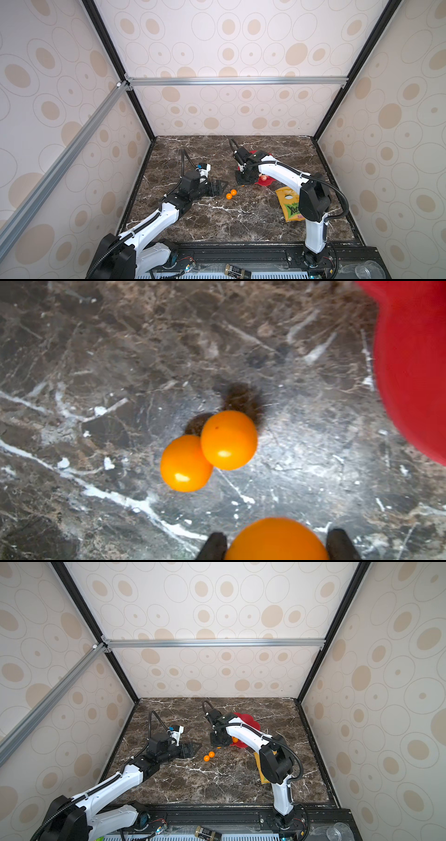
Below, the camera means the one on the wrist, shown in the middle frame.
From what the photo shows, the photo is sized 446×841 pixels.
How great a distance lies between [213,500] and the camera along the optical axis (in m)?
0.218

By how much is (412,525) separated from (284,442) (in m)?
0.100

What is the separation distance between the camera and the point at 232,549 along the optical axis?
8.7 cm

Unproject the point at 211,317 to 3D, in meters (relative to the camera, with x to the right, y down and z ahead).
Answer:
(-0.006, -0.058, 0.168)

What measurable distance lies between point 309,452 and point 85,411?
0.161 meters

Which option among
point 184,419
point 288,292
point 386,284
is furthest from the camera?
point 184,419

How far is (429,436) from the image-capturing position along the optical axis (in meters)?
0.104

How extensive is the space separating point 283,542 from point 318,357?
0.348 ft

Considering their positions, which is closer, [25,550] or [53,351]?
[53,351]

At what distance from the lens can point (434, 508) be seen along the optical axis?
0.165 meters

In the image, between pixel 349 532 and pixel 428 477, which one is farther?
pixel 349 532

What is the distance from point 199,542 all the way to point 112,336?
15.4cm

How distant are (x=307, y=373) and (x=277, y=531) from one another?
0.330 feet

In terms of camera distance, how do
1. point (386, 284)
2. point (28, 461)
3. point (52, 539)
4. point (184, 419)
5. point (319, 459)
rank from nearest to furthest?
point (386, 284)
point (319, 459)
point (184, 419)
point (28, 461)
point (52, 539)

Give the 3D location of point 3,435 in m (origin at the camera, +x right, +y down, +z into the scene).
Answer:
(-0.165, 0.009, 0.259)

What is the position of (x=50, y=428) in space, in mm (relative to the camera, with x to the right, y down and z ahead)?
(-125, 3, 241)

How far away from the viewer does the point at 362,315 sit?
139 millimetres

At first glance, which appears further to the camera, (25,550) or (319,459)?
(25,550)

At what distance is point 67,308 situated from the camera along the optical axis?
0.198m

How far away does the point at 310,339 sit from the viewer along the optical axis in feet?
0.502

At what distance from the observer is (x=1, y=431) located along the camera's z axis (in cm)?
25.8

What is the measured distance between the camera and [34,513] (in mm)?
282

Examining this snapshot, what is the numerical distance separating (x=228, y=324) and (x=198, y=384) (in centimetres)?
4.2
